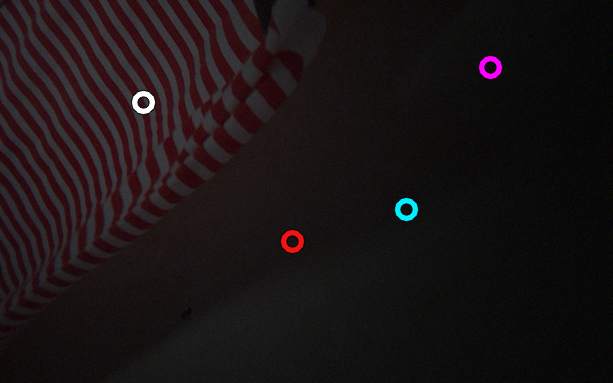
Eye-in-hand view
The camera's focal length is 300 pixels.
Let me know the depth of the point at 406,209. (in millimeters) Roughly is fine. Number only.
159
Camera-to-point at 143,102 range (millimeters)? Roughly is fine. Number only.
160
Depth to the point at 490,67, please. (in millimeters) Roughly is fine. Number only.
151
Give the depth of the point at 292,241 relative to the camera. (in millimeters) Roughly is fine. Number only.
166
